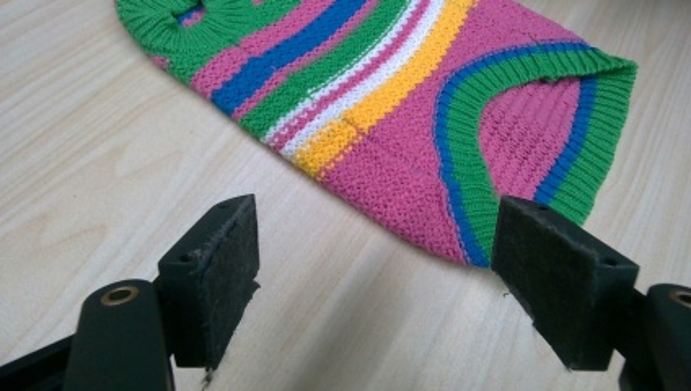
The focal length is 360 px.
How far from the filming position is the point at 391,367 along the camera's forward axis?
0.421 feet

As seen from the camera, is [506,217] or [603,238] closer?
[506,217]

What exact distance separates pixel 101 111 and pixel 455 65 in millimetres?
172

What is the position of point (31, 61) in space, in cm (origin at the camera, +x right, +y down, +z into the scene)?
(-14.9, -6.4, 16.7)

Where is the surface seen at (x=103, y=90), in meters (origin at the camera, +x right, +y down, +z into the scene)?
(-0.113, -0.049, 0.164)

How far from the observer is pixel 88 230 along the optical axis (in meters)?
0.14

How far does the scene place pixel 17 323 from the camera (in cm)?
12.3

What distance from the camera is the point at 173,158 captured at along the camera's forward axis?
0.504 feet

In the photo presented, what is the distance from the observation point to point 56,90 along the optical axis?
0.16m

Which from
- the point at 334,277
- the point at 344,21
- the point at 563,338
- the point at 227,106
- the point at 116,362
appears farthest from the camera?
the point at 344,21

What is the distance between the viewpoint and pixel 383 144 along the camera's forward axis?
0.16 m

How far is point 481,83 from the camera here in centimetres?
18.0

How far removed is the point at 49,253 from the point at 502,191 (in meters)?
0.19

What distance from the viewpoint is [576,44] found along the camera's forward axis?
194 millimetres

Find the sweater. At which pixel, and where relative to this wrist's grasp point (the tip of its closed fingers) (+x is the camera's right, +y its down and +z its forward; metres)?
(422, 98), offset (0.028, -0.055, 0.059)

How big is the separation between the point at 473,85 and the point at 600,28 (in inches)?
4.31

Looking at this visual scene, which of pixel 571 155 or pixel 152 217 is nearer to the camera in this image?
pixel 152 217

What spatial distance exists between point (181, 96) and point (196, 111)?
0.45 inches
